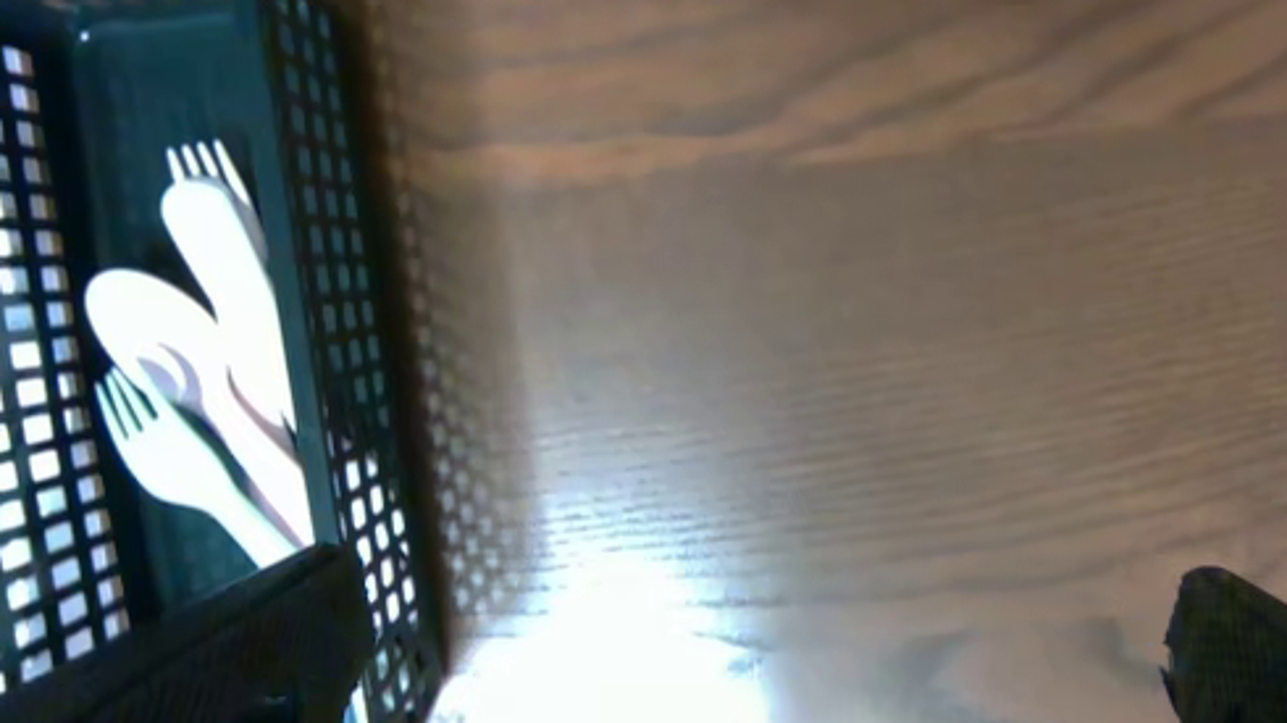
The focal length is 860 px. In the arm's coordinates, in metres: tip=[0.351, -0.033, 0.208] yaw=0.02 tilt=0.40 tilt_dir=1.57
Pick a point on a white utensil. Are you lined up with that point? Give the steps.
White utensil: at (172, 461)
Going straight down, the gripper lands at: (760, 389)
Gap right in the image ≈ -0.199 m
Gap up in the image ≈ -0.022 m
Image right, in the arm's axes = (cos(yaw), sin(yaw)) = (cos(0.02), sin(0.02)) = (1.000, 0.020)
Image up, in the arm's axes = (-sin(yaw), cos(yaw)) = (-0.020, 1.000)
Move = gap right · image right + gap up · image up = -0.199 · (1.000, 0.020) + (-0.022) · (-0.020, 1.000) = (-0.199, -0.026) m
New position = tip + move = (0.351, -0.033) + (-0.199, -0.026) = (0.152, -0.059) m
Length of the move = √((-0.199)² + (-0.026)²) = 0.201 m
Lined up (within 0.02 m)? 0.201 ≥ 0.02, so no
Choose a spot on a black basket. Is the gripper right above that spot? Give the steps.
Black basket: at (135, 38)
Going straight down, the gripper lands at: (760, 389)
Gap right in the image ≈ -0.225 m
Gap up in the image ≈ 0.126 m
Image right, in the arm's axes = (cos(yaw), sin(yaw)) = (cos(0.02), sin(0.02)) = (1.000, 0.020)
Image up, in the arm's axes = (-sin(yaw), cos(yaw)) = (-0.020, 1.000)
Move = gap right · image right + gap up · image up = -0.225 · (1.000, 0.020) + 0.126 · (-0.020, 1.000) = (-0.228, 0.121) m
New position = tip + move = (0.351, -0.033) + (-0.228, 0.121) = (0.123, 0.088) m
Length of the move = √((-0.228)² + 0.121²) = 0.258 m
Lined up (within 0.02 m)? 0.258 ≥ 0.02, so no
